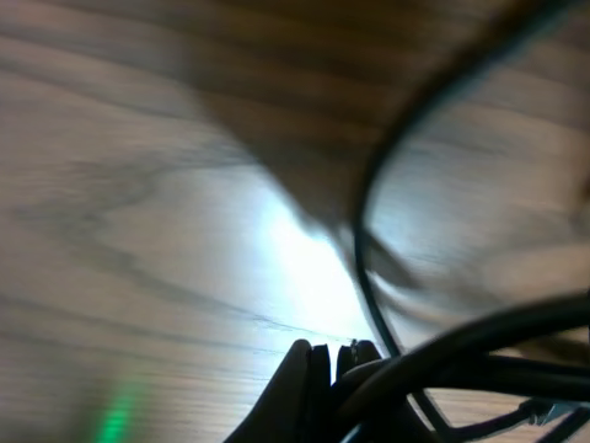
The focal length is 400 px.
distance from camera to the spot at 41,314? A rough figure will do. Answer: 14 centimetres
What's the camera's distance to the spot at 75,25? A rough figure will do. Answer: 9 centimetres
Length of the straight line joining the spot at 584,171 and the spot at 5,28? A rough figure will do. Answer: 14 centimetres
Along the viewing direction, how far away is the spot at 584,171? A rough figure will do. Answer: 10 centimetres
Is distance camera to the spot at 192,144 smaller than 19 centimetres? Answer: yes
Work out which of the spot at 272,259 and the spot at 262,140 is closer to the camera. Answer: the spot at 262,140
